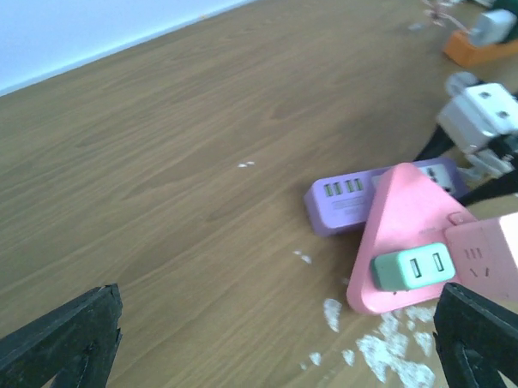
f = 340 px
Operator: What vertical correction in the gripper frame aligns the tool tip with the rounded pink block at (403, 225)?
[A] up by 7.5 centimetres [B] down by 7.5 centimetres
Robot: B
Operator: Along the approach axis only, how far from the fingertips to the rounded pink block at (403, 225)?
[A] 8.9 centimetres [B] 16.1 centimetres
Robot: B
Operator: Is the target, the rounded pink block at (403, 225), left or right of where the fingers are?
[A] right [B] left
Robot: A
